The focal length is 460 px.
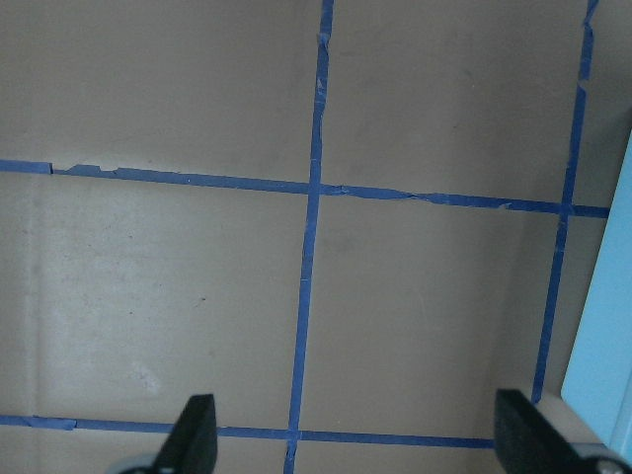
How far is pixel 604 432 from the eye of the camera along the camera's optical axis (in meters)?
0.379

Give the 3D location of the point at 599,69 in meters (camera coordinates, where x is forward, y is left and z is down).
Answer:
(0.415, -0.256, -0.152)

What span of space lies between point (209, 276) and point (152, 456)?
19.0cm

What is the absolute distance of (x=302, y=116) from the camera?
0.408 metres

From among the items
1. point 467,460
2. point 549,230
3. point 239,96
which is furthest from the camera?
point 467,460

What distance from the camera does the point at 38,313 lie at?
42.2 centimetres

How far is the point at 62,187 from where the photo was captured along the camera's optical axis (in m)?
0.407

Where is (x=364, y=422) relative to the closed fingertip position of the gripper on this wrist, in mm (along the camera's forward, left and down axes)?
(291, -34, 124)

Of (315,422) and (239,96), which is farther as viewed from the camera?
(315,422)

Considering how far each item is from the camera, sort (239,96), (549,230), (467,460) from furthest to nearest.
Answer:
(467,460), (549,230), (239,96)

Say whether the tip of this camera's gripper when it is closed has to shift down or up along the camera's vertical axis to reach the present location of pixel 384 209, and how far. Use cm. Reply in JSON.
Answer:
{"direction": "up", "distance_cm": 8.3}

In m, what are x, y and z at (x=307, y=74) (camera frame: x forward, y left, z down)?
(0.403, 0.009, -0.143)

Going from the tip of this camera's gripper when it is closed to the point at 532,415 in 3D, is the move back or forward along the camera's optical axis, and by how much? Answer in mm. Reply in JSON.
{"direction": "back", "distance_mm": 35}

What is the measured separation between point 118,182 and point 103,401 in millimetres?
209

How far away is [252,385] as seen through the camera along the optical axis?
1.446 ft

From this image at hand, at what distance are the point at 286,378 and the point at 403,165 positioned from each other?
0.753 ft

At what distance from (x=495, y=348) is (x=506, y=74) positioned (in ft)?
0.842

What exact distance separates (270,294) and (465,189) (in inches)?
8.11

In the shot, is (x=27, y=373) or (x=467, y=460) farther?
(x=467, y=460)

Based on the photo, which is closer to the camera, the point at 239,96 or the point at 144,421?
the point at 239,96

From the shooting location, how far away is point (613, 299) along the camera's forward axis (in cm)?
40.4

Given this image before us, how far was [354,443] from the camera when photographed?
0.454 m

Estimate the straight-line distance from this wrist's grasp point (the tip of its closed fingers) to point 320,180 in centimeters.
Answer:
27.9

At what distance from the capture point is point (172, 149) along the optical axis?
1.336ft

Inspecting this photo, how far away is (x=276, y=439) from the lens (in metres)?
0.450

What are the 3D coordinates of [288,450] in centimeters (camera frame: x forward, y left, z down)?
(45.1, 2.9, 21.0)

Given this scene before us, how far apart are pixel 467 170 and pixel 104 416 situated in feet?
1.357
